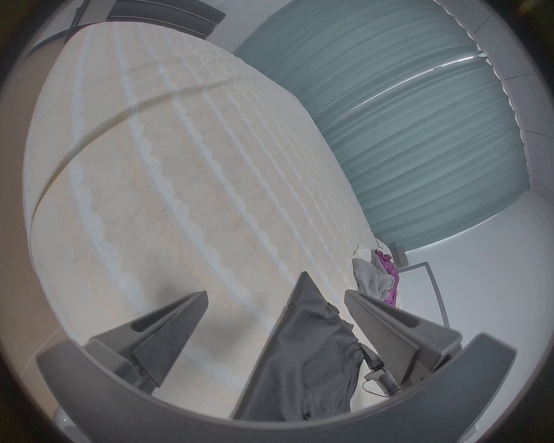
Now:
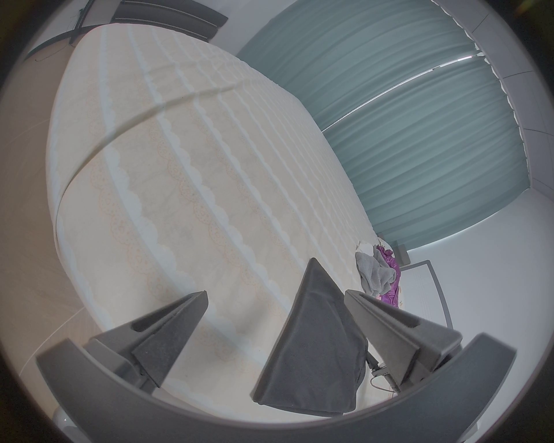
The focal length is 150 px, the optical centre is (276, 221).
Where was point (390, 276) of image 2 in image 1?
[389, 283]
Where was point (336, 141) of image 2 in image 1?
[334, 140]
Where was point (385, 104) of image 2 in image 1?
[385, 103]
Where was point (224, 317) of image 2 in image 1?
[199, 349]
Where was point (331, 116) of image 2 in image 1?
[329, 116]
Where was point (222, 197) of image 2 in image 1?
[198, 211]
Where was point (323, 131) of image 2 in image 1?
[321, 130]
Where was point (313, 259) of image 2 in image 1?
[305, 273]
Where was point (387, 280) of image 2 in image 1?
[385, 288]
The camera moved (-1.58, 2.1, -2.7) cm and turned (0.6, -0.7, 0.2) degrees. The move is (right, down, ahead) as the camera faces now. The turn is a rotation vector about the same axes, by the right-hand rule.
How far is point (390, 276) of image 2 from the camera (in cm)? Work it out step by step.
Match in image 1: (389, 283)
Lens distortion: too large to triangulate
Estimated depth ≈ 44.5 cm
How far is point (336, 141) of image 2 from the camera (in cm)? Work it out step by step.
Match in image 1: (334, 140)
Lens distortion: too large to triangulate
Estimated depth ≈ 136.0 cm
